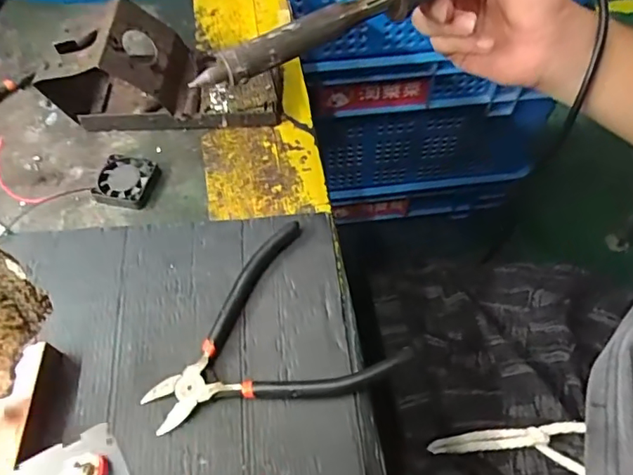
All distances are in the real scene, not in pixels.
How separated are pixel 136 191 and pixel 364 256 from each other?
734 millimetres

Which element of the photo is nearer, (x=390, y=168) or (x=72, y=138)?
(x=72, y=138)

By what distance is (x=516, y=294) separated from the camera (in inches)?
18.38

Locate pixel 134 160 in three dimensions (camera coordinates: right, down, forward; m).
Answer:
(-0.141, -0.059, 0.410)

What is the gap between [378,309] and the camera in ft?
1.644

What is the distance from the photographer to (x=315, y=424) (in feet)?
1.026

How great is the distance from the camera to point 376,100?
0.727 metres

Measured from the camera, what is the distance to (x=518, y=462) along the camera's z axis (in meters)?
0.368

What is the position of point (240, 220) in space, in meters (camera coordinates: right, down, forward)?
(-0.056, -0.013, 0.390)

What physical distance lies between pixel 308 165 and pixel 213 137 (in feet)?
0.276

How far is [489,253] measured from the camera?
1126mm

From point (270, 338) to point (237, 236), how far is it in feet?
0.258

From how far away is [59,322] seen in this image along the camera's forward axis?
1.147ft

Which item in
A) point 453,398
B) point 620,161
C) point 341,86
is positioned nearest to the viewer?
point 453,398

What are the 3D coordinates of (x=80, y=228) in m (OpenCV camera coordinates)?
(-0.175, -0.007, 0.393)

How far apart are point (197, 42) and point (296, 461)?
0.381m

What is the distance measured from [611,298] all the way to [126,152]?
3.600 feet

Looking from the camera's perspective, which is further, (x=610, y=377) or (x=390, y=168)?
(x=390, y=168)

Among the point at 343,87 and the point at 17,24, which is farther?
the point at 343,87

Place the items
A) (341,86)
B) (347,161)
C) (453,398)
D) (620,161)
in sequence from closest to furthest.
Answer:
(453,398), (341,86), (347,161), (620,161)

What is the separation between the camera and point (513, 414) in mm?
397

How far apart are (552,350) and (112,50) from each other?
0.402 meters

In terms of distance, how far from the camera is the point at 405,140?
0.818 m
